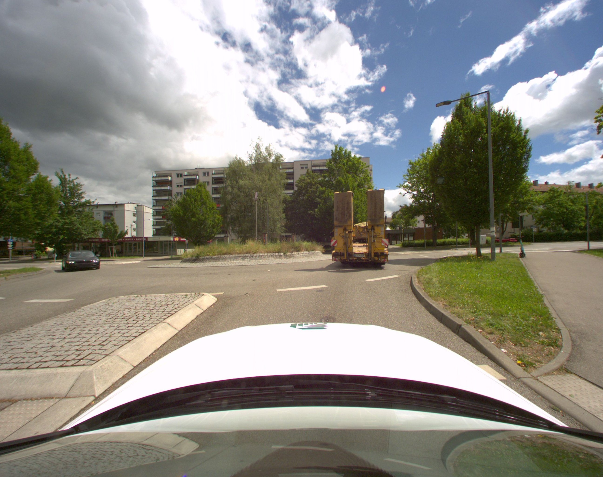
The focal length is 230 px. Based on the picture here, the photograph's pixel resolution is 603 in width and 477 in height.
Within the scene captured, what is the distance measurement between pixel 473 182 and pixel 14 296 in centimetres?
1998

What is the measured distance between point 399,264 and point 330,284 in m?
5.75

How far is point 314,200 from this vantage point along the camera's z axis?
3723 cm

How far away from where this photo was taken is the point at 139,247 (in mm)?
42981

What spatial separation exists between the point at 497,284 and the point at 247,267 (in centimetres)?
963

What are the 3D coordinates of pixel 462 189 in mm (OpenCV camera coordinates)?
(8974, -2688, 12951)

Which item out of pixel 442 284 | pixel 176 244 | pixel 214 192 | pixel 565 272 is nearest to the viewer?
pixel 442 284

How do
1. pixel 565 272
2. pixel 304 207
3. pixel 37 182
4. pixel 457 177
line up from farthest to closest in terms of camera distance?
pixel 304 207 → pixel 37 182 → pixel 457 177 → pixel 565 272

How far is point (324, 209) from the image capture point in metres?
31.7

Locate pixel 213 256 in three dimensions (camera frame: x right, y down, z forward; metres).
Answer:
(-6.00, 1.21, 14.65)

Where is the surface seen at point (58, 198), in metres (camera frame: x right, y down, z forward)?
(-16.57, -2.56, 15.09)

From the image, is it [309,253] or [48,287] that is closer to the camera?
[48,287]

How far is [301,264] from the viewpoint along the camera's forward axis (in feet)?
39.0

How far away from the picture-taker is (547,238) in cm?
4537

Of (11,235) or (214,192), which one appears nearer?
(11,235)

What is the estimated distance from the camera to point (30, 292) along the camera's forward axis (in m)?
7.52

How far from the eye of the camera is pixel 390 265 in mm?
10848

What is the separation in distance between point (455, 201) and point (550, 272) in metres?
7.03

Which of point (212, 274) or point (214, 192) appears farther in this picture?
point (214, 192)

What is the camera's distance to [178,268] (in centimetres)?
1216

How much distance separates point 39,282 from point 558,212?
2903 inches

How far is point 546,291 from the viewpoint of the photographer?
5104 millimetres

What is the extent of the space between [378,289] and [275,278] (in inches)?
144
